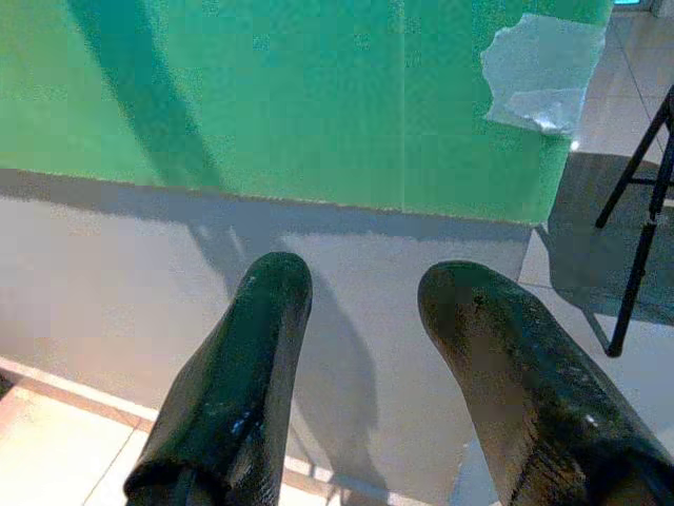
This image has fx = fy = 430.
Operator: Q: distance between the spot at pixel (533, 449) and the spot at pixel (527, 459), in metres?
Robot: 0.003 m.
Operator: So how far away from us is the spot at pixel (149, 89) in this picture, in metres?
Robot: 0.252 m.
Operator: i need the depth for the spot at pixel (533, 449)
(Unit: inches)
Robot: 2.4 in.
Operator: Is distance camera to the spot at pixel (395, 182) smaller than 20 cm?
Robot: No.
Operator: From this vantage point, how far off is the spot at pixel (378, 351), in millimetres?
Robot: 377 mm.
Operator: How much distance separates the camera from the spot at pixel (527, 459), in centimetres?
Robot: 6.2 cm.
